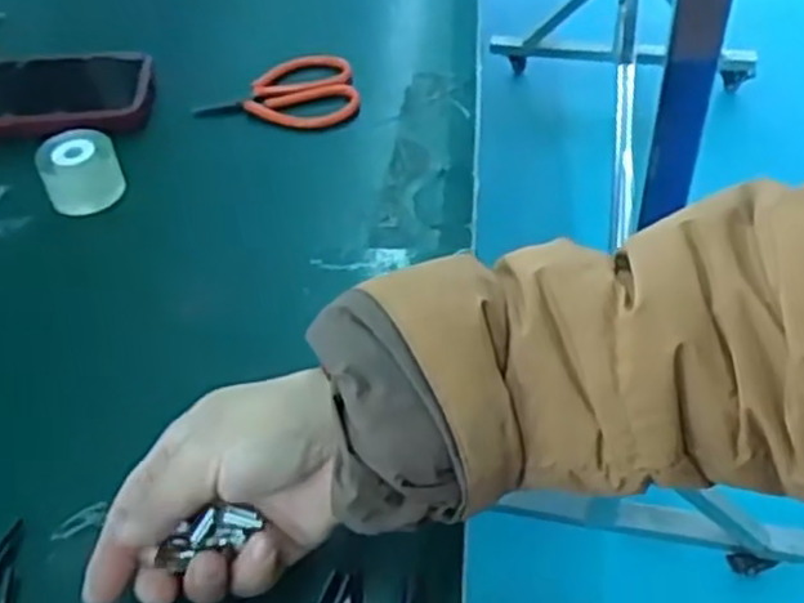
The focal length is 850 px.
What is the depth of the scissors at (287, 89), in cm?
62.2
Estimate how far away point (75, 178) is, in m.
0.532
